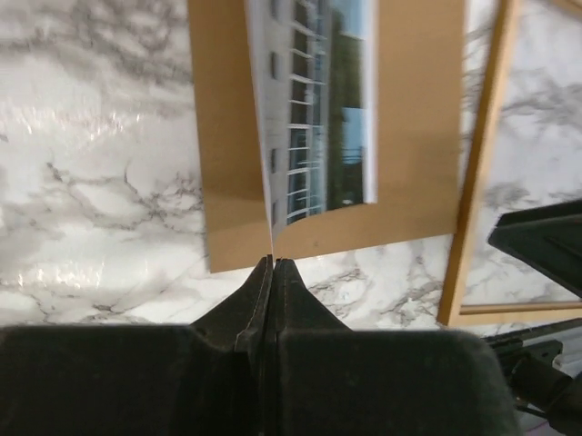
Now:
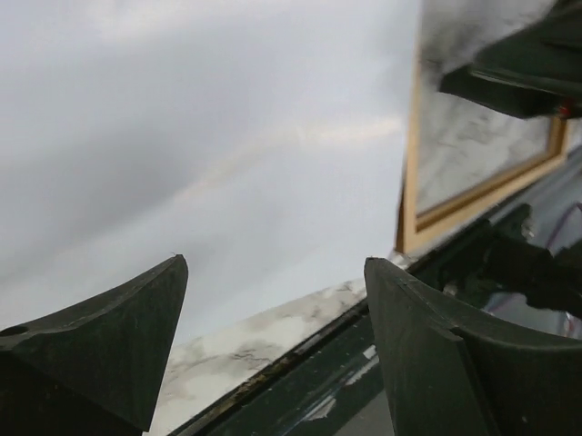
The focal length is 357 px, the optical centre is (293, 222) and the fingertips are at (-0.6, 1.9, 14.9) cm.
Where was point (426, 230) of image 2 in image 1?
[467, 316]
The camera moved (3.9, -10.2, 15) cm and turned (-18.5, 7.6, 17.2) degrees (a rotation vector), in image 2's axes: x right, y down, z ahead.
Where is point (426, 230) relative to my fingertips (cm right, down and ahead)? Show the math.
In image 1: (467, 316)
Lens distortion: small
Without the rotation = (467, 316) rotated by (18.5, -7.6, -17.2) degrees = (412, 153)
Disparity in y = 153 - 230 = -77 px
Pixels from centre = 153 - 222 = -69 px
Depth = (focal length · move down - pixels from centre · move ahead) / disparity = (357 · (-10.2) - (-69) · 15) / (-77) = (-3641.4 - (-1035)) / (-77) = -2606.4 / (-77) = 33.8 cm
Right of the camera = (x - centre x) · depth / focal length = (426 - 293) · 33.8 / 357 = 12.6 cm
Down from the camera = (y - centre y) · depth / focal length = (230 - 222) · 33.8 / 357 = 0.8 cm
From the fingertips = (right, down, depth) - fingertips = (12.6, 0.8, 33.8) - (-0.6, 1.9, 14.9) = (13.2, -1.1, 18.9) cm
Is that point where the fingertips would close? no
